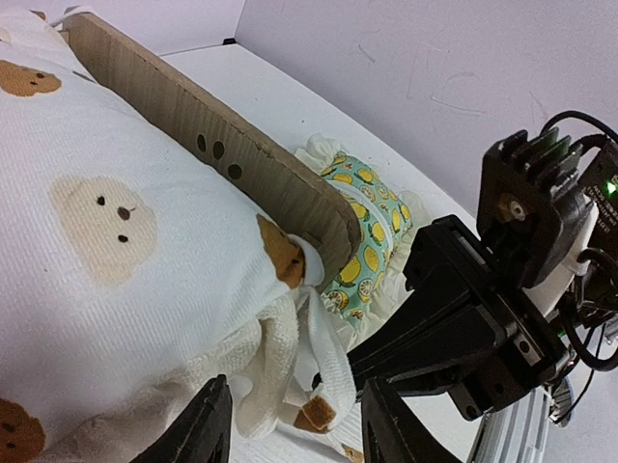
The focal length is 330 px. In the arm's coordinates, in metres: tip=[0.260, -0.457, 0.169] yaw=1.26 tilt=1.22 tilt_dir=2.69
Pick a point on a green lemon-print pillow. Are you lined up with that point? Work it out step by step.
Green lemon-print pillow: pixel (373, 237)
Spot straight below the gripper: (249, 424)
Offset right in the picture ≈ 0.108 m
Offset up in the picture ≈ 0.173 m
Picture right, in the arm's axes = (cos(yaw), sin(yaw)) = (cos(1.26), sin(1.26)) = (0.306, 0.952)
Picture up, in the arm's axes = (-sin(yaw), cos(yaw)) = (-0.952, 0.306)
Move = offset right × picture right + offset up × picture up = 0.108 × (0.306, 0.952) + 0.173 × (-0.952, 0.306) = (-0.132, 0.156) m
New position = tip + move = (0.260, -0.457) + (-0.132, 0.156) = (0.128, -0.301) m
Distance to move = √((-0.132)² + 0.156²) = 0.204 m
Lined up (within 0.02 m)? 0.204 ≥ 0.02, so no
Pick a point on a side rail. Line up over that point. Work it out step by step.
Side rail: pixel (192, 116)
Spot straight below the gripper: (249, 424)
Offset right in the picture ≈ -0.067 m
Offset up in the picture ≈ 0.164 m
Picture right, in the arm's axes = (cos(yaw), sin(yaw)) = (cos(1.26), sin(1.26)) = (0.306, 0.952)
Picture up, in the arm's axes = (-sin(yaw), cos(yaw)) = (-0.952, 0.306)
Move = offset right × picture right + offset up × picture up = -0.067 × (0.306, 0.952) + 0.164 × (-0.952, 0.306) = (-0.177, -0.014) m
New position = tip + move = (0.260, -0.457) + (-0.177, -0.014) = (0.083, -0.471) m
Distance to move = √((-0.177)² + (-0.014)²) = 0.178 m
Lined up already (within 0.02 m)? 0.178 ≥ 0.02, so no
